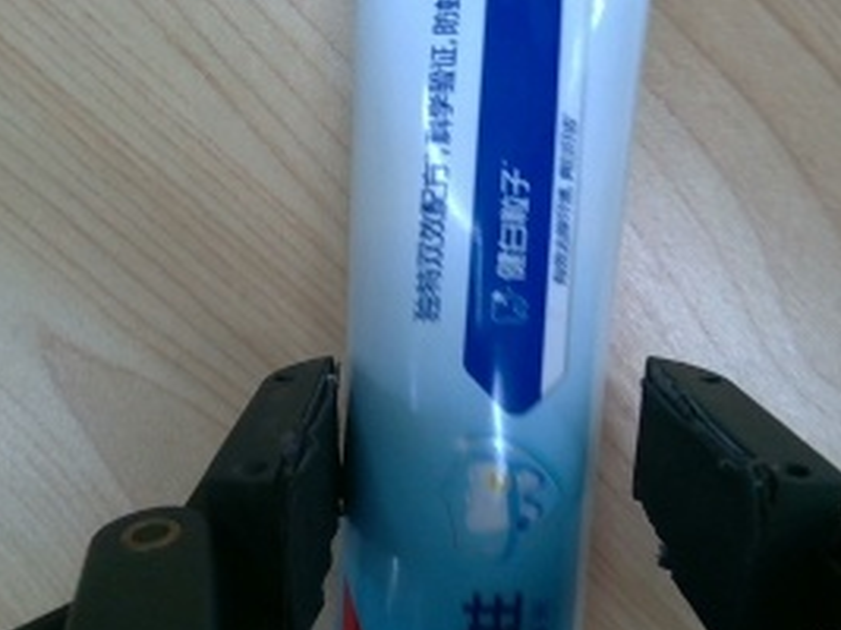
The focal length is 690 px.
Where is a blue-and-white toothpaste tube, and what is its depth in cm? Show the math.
Position in the image: (499, 74)
Edges: (349, 367), (601, 374)
Apparent span = sqrt((601 - 349)^2 + (374 - 367)^2) = 252 px
Real span ≈ 3.1 cm
Depth = focal length * real span / apparent span = 690 * 3.1 / 252 = 8.5 cm
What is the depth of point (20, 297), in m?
0.128
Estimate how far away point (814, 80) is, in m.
0.120
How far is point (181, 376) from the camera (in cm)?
12.7
